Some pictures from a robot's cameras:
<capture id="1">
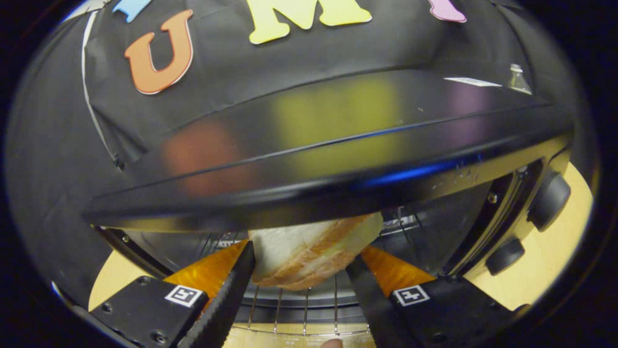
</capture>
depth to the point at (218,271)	9.6 cm
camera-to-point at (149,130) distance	48.8 cm
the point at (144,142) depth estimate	50.1 cm
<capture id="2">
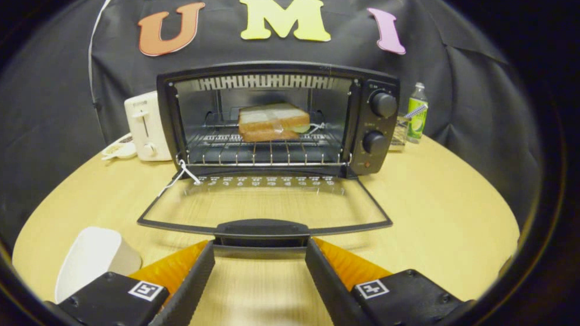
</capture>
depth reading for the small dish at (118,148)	34.1 cm
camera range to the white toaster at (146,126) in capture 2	26.4 cm
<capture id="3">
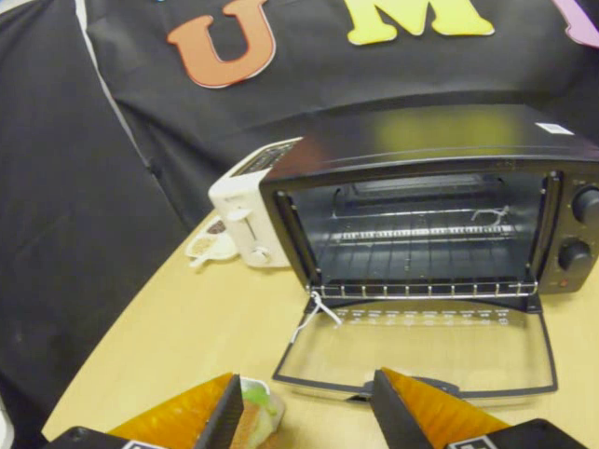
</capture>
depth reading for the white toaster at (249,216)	41.8 cm
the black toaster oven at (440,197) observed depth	43.5 cm
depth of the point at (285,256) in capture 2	16.9 cm
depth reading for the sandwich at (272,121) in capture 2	27.3 cm
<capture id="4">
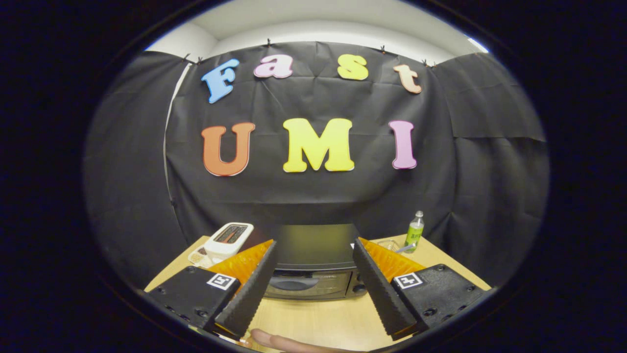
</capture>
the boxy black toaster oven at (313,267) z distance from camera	27.7 cm
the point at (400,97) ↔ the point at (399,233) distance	95.3 cm
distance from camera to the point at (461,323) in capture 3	28.0 cm
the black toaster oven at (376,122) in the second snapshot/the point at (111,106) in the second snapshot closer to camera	the black toaster oven at (376,122) in the second snapshot
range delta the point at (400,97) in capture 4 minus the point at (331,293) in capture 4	46.7 cm
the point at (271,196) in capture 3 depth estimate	29.7 cm
